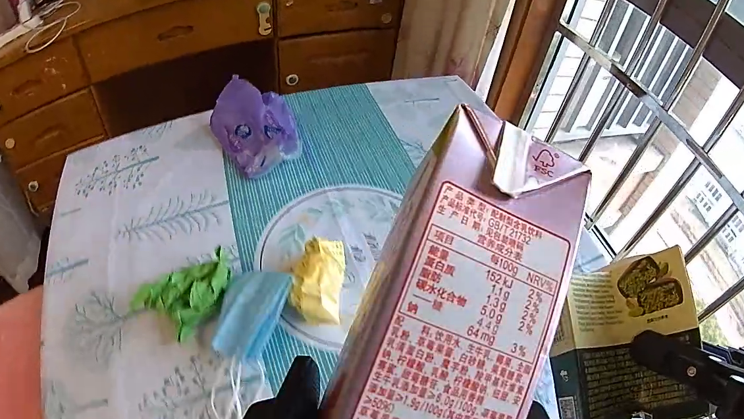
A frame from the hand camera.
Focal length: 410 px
Input: A crop window starts centred on the image; to bring it closer to the blue face mask, should it slide right or left?
Output: Left
Input: If the blue face mask were pushed directly toward the centre of the photo, which way would it move in the image, left or right?
Output: Right
